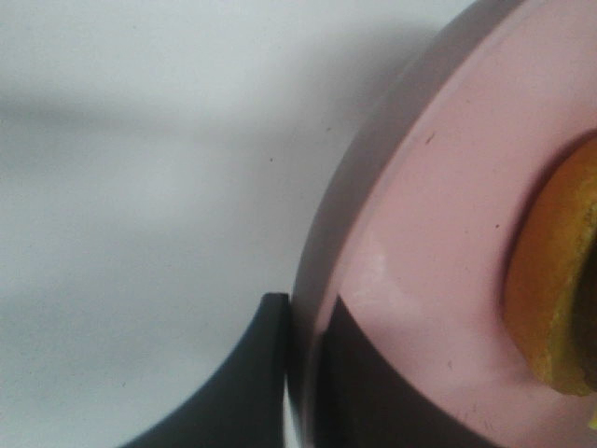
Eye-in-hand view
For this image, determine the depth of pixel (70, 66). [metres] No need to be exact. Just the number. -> 0.16
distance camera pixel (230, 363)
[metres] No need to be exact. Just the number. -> 0.08
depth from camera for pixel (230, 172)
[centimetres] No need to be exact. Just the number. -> 21
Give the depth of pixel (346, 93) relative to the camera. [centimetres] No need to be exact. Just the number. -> 22
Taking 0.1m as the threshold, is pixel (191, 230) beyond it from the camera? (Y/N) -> Y
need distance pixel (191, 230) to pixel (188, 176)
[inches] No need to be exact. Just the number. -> 1
